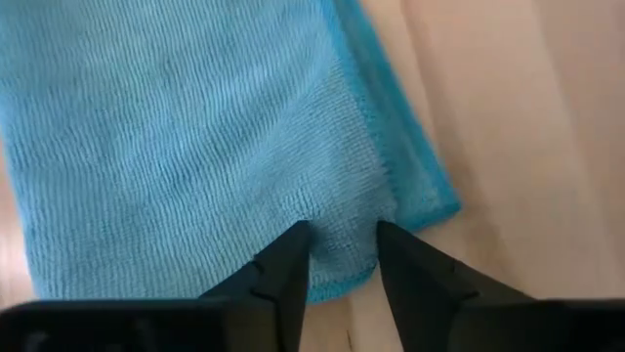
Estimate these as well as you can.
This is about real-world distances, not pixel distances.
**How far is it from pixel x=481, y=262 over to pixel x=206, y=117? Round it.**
11 cm

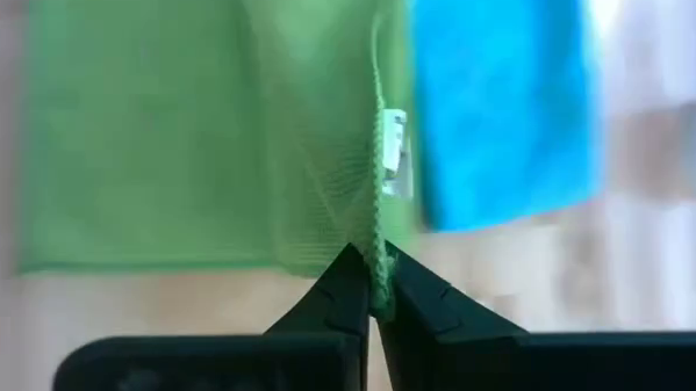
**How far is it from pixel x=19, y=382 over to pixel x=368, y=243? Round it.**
16 cm

